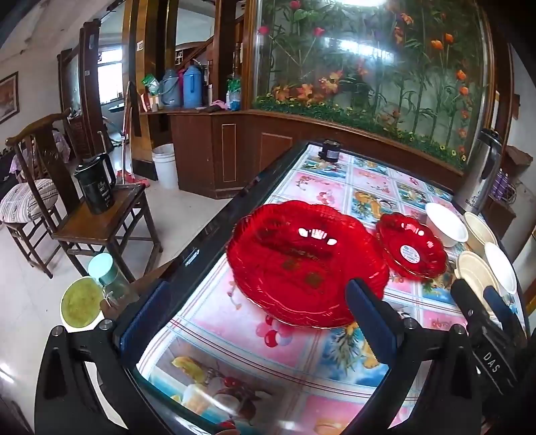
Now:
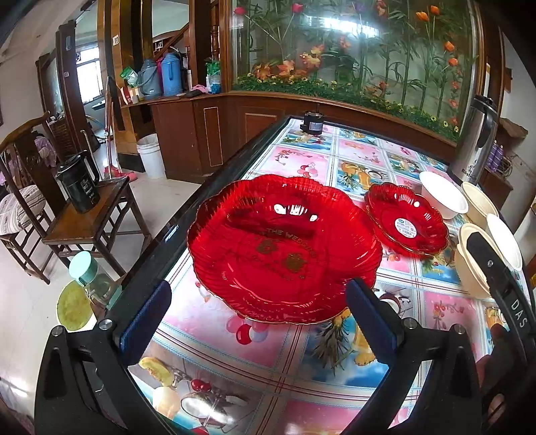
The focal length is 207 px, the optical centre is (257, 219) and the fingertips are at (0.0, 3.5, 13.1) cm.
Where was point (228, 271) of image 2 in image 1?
[259, 283]
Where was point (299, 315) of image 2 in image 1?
[317, 323]
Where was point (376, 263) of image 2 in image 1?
[383, 283]
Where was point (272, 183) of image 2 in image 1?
[297, 208]
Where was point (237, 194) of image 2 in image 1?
[266, 216]
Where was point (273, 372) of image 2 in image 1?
[296, 371]
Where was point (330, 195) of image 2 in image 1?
[348, 223]
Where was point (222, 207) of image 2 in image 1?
[253, 226]
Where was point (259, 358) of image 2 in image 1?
[284, 359]
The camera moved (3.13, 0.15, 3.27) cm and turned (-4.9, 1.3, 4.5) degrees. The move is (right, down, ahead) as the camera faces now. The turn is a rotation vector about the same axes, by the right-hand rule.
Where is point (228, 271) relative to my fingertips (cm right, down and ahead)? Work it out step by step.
Same point in image 1: (259, 283)
Lens distortion: small
Corrected for the turn = (259, 283) rotated by (4.9, -1.3, -4.5) degrees = (259, 264)
Shift in x = 259 − 228 = 31 px
Pixels from centre = 259 − 257 = 2 px
Depth = (focal length × move right − pixels from centre × move ahead) ÷ shift = (207 × 3.13 − 2 × 3.27) ÷ 31 = (647.91 − 6.54) ÷ 31 = 641.37 ÷ 31 = 20.7 cm
Right of the camera ≈ -3.0 cm
Down from the camera ≈ 5.4 cm
From the fingertips = (right, down, depth) − fingertips = (-3.0, 5.4, 20.7) − (0.0, 3.5, 13.1) = (-3.0, 1.9, 7.6) cm
Between the fingers? no
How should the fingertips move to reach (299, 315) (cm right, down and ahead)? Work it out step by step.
Same point in image 1: (317, 323)
Lens distortion: too large to triangulate
Depth by eye ≈ 17.3 cm
Right of the camera ≈ 3.9 cm
Down from the camera ≈ 8.9 cm
From the fingertips = (right, down, depth) − fingertips = (3.9, 8.9, 17.3) − (0.0, 3.5, 13.1) = (3.9, 5.4, 4.2) cm
Between the fingers? no
